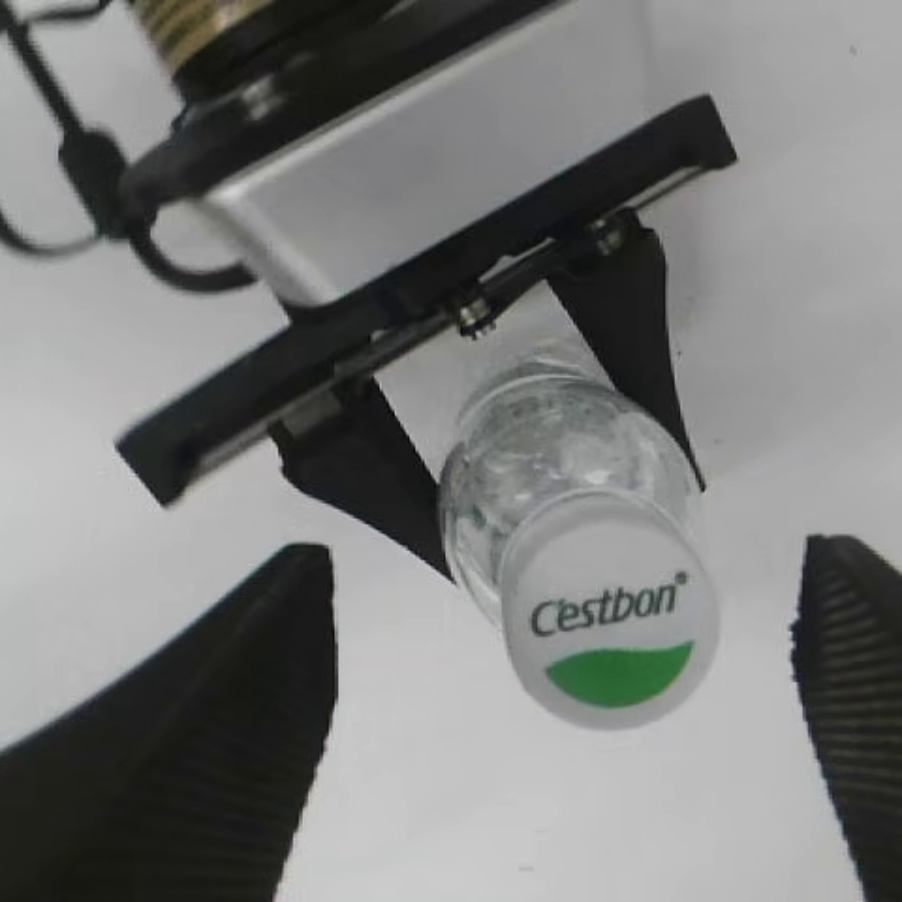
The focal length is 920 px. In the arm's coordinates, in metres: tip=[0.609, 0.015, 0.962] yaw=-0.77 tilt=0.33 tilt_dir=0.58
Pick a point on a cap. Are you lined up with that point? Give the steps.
Cap: at (615, 617)
Where the gripper would land: (567, 586)
Gap right in the picture ≈ 0.007 m
Gap up in the picture ≈ -0.006 m
Picture right, in the arm's axes = (cos(yaw), sin(yaw)) = (cos(-0.77), sin(-0.77)) = (0.718, -0.696)
Picture up, in the arm's axes = (-sin(yaw), cos(yaw)) = (0.696, 0.718)
Move = gap right × picture right + gap up × picture up = 0.007 × (0.718, -0.696) + (-0.006) × (0.696, 0.718) = (0.001, -0.009) m
Target = tip + move = (0.609, 0.015) + (0.001, -0.009) = (0.610, 0.006) m
Length of the move = √(0.001² + (-0.009)²) = 0.009 m
Lined up (within 0.02 m)? 0.009 < 0.02, so yes
